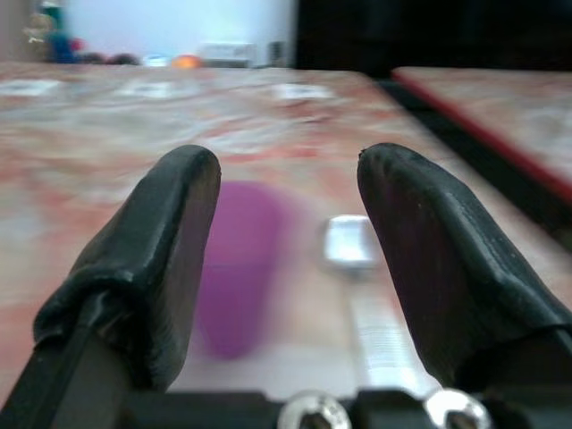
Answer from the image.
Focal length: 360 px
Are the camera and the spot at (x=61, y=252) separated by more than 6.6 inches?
yes
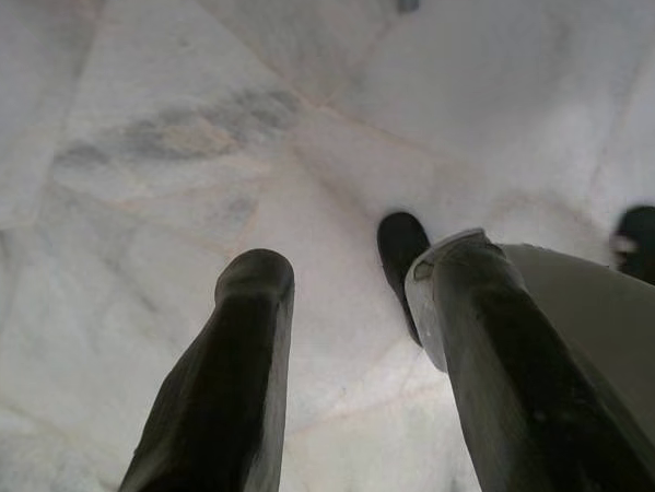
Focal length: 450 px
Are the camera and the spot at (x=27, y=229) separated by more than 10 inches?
yes
